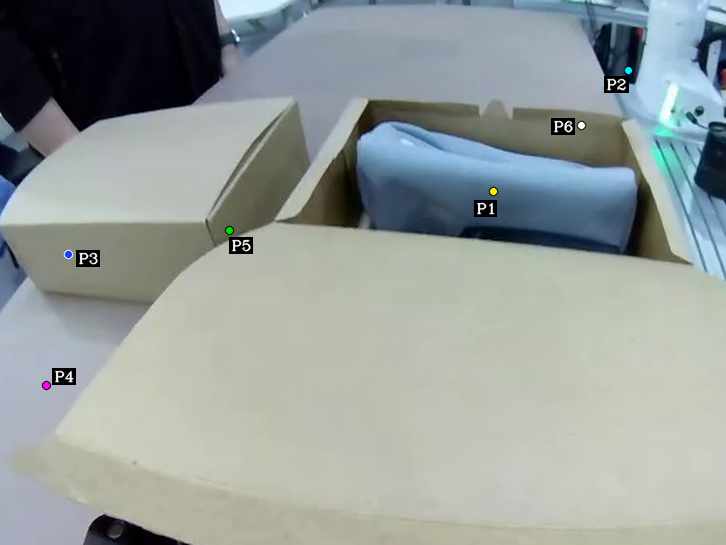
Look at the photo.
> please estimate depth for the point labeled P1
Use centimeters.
30.5cm.
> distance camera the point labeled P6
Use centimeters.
36.0cm.
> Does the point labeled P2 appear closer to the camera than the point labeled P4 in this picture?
No.
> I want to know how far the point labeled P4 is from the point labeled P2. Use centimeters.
240.1cm.
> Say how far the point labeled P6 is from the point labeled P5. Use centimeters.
29.1cm.
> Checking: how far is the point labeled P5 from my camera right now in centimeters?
31.5cm.
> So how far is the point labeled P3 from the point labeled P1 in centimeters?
33.0cm.
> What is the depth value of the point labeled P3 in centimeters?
34.0cm.
